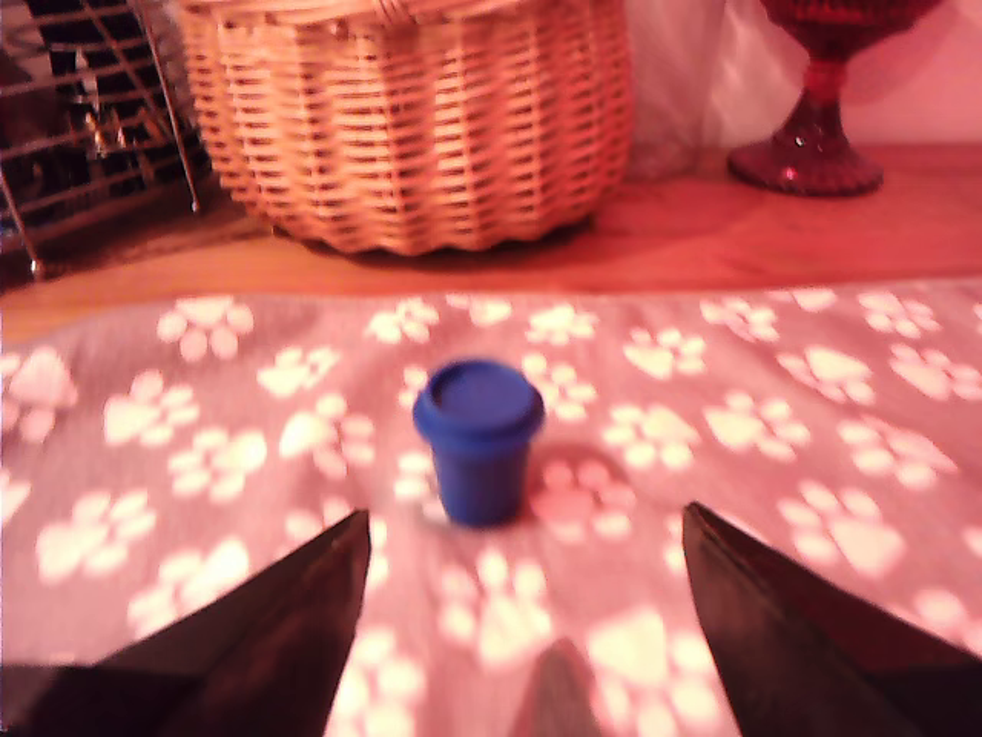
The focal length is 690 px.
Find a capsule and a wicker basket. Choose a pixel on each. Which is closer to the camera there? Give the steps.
Capsule: pixel (477, 439), depth ≈ 17.8 cm
Wicker basket: pixel (411, 117), depth ≈ 28.8 cm
Depths: 17.8 < 28.8
Closer: capsule
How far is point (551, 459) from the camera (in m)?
0.227
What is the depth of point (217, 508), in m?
0.209
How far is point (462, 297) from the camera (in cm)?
30.6
